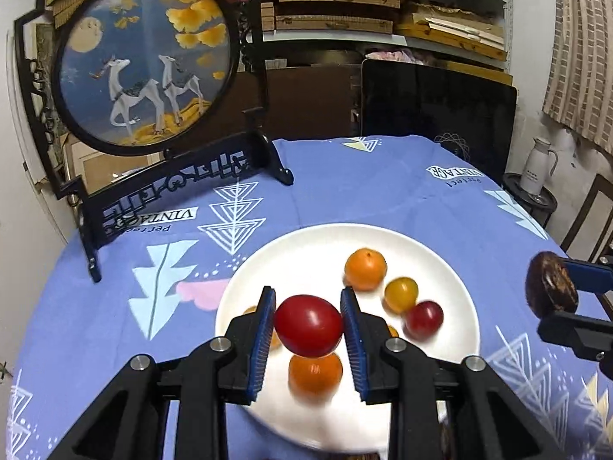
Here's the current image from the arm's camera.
Q: To shift a zoomed-in viewing window from the red cherry tomato at x=306, y=322 over to the white kettle, would the window move right or left?
A: right
Q: If the red cherry tomato at x=306, y=322 and the white kettle traded places, would the white kettle end up to the right or left of the red cherry tomato at x=306, y=322?
A: left
Q: Does the orange fruit at x=365, y=267 fail to be farther from the lens than the red cherry tomato at x=306, y=322?
A: no
Q: If this were one lens of a stereo pair, which would show the smaller disparity between left and right images: the red cherry tomato at x=306, y=322 or the orange fruit at x=365, y=267?
A: the orange fruit
Q: Rotate this image 180 degrees: would the white kettle then appear higher than the orange fruit at x=365, y=267?
A: no
